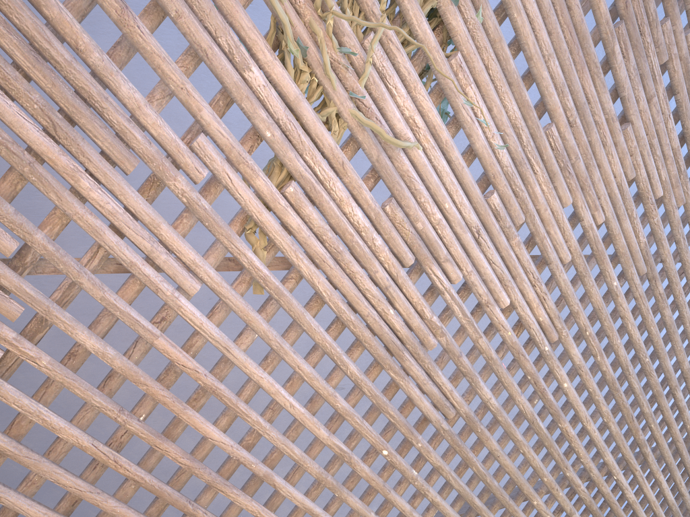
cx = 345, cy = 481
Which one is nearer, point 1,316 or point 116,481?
point 1,316

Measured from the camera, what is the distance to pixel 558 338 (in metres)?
1.72

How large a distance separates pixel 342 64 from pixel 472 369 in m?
0.74

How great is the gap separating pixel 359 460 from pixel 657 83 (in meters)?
1.32

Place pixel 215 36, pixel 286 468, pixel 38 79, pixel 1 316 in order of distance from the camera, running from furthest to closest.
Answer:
pixel 286 468 > pixel 1 316 > pixel 215 36 > pixel 38 79

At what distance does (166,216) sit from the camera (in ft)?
7.43

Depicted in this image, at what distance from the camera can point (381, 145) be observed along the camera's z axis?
1.16 metres

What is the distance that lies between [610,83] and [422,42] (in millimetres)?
2499

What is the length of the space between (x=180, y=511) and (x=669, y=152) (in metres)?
2.36

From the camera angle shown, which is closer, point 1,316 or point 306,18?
point 306,18

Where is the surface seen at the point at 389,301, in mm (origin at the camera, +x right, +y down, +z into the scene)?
(104, -426, 1310)

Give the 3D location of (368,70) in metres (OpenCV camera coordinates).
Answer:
(0.05, -0.79, 1.07)

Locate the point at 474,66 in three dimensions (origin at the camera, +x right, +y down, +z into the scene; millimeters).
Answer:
(282, -902, 1207)

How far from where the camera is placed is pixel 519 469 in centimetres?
185

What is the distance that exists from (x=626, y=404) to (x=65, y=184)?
2208 millimetres

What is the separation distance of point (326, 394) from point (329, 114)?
56 cm

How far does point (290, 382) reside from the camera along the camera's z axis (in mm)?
1289

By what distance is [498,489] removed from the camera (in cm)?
171

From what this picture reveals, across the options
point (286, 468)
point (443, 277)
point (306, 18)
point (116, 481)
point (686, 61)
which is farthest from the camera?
point (286, 468)

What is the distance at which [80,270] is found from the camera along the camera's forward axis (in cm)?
94

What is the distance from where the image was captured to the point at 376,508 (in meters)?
3.24

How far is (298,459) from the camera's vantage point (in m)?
1.29

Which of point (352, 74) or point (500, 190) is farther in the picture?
point (500, 190)
